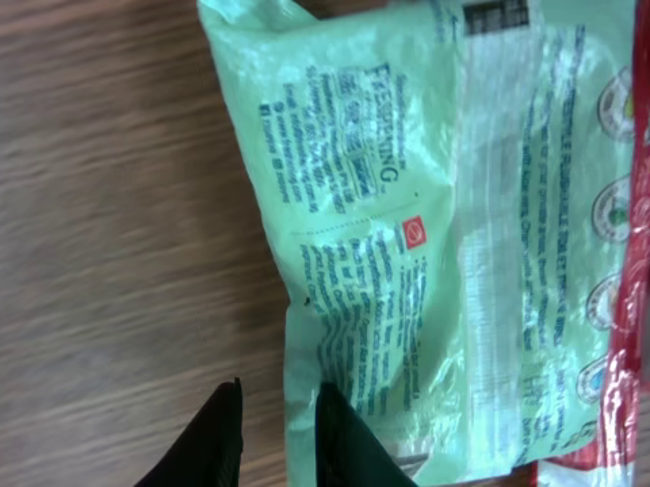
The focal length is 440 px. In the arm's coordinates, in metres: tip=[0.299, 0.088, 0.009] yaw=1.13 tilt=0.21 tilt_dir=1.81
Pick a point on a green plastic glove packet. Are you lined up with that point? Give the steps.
Green plastic glove packet: pixel (432, 114)
Spot straight below the gripper: (265, 351)
Error right in the picture ≈ 0.029 m
Error up in the picture ≈ 0.060 m
Picture right, in the arm's axes = (cos(yaw), sin(yaw)) = (cos(1.13), sin(1.13)) = (0.427, 0.904)
Picture up, in the arm's axes = (-sin(yaw), cos(yaw)) = (-0.904, 0.427)
Move = error right × picture right + error up × picture up = 0.029 × (0.427, 0.904) + 0.060 × (-0.904, 0.427) = (-0.042, 0.052) m
Goal = tip + move = (0.299, 0.088) + (-0.042, 0.052) = (0.257, 0.140) m
Length of the move = √((-0.042)² + 0.052²) = 0.067 m
Lined up (within 0.02 m)? 0.067 ≥ 0.02, so no
